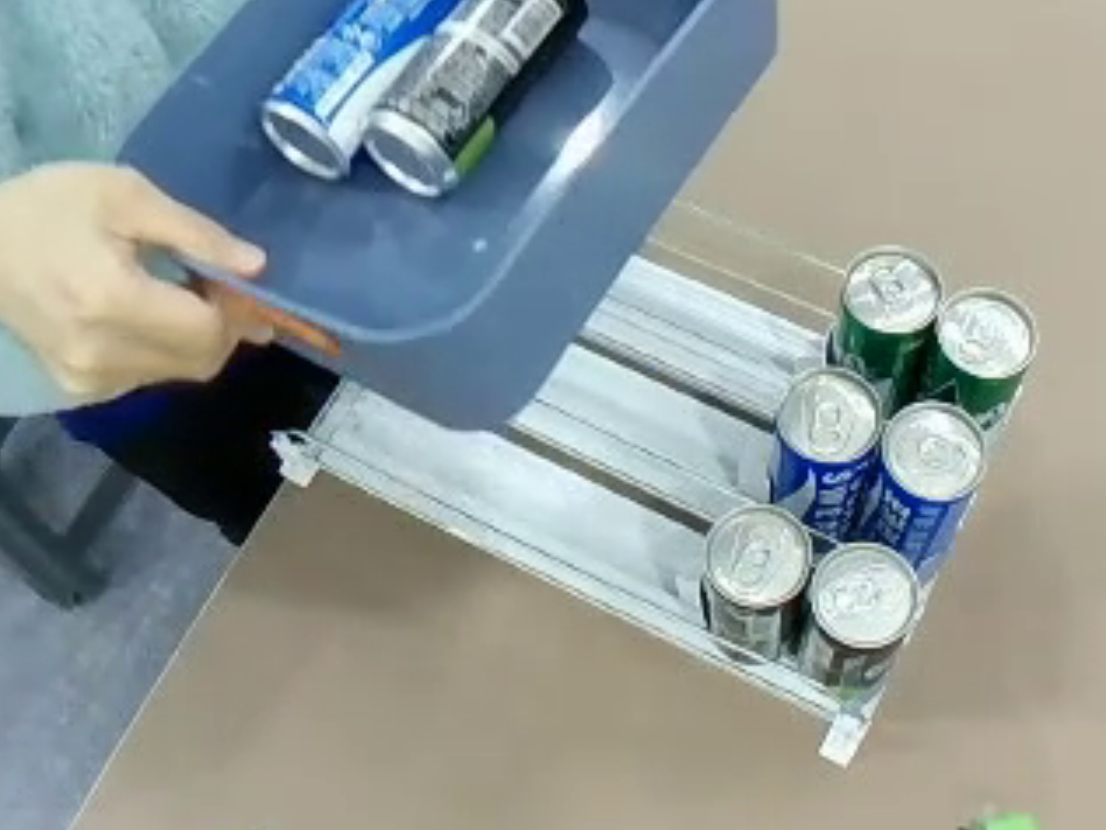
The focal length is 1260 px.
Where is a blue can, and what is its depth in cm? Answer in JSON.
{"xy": [334, 82], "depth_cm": 53.0}
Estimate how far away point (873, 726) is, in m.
0.68
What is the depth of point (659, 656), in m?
0.70
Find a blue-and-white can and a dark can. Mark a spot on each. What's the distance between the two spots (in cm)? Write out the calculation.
Blue-and-white can: at (936, 446), depth ≈ 58.6 cm
Dark can: at (428, 134), depth ≈ 52.0 cm
Offset across the image ≈ 26.6 cm
Depth offset = 58.6 − 52.0 = 6.6 cm
Total distance = √(offset across the image² + depth offset²) = √(26.6² + 6.6²) = 27.4 cm
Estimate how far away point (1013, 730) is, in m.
0.67
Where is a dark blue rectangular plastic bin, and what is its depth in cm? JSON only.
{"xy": [484, 316], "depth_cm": 45.8}
